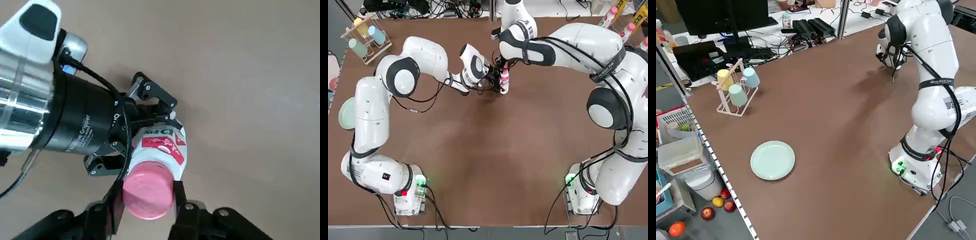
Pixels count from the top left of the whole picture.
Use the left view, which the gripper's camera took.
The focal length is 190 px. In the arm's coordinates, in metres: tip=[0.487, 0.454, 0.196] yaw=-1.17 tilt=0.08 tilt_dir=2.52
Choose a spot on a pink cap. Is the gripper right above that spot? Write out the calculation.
Pink cap: pixel (147, 196)
Going straight down, the gripper lands at: (150, 188)
Gap right in the picture: about 0.000 m
Gap up in the picture: about 0.003 m
Picture right, in the arm's axes = (cos(yaw), sin(yaw)) = (cos(-1.17), sin(-1.17)) = (0.390, -0.921)
Picture up, in the arm's axes = (-sin(yaw), cos(yaw)) = (0.921, 0.390)
Move = gap right * picture right + gap up * picture up = 0.000 * (0.390, -0.921) + 0.003 * (0.921, 0.390) = (0.003, 0.001) m
Goal = tip + move = (0.487, 0.454) + (0.003, 0.001) = (0.490, 0.455) m
Length of the move = sqrt(0.003^2 + 0.001^2) = 0.003 m
Lined up (within 0.02 m)? 0.003 < 0.02, so yes
